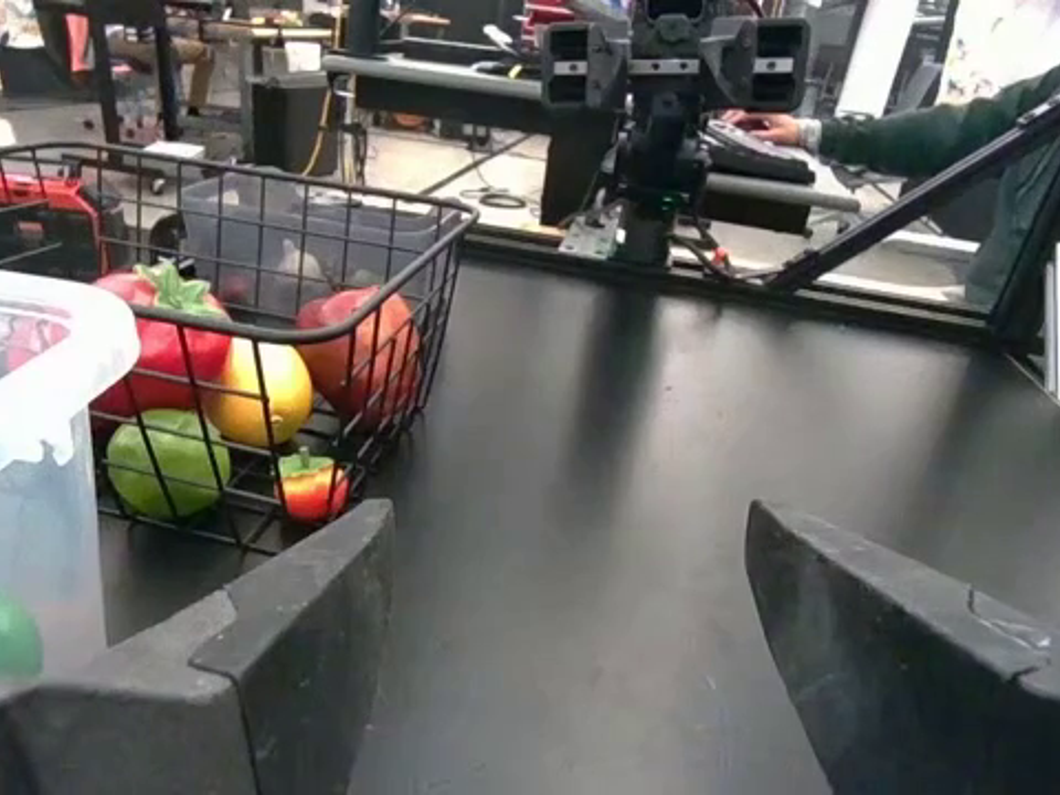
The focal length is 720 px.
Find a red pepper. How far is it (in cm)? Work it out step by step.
Position in the image: (314, 500)
Endpoints: (281, 484), (347, 484)
Size in the image = 347 - 281 = 66 px
Actual size ≈ 3.0 cm
Distance from the camera = focal length × actual size / size in the image = 720 × 3.0 / 66 = 32.7 cm
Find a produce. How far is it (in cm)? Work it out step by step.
Position in the image: (182, 451)
Endpoints: (167, 409), (167, 517)
Size in the image = 517 - 409 = 108 px
Actual size ≈ 5.0 cm
Distance from the camera = focal length × actual size / size in the image = 720 × 5.0 / 108 = 33.3 cm
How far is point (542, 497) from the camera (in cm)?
38.3
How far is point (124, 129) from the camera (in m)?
4.428
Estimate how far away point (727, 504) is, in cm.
39.3
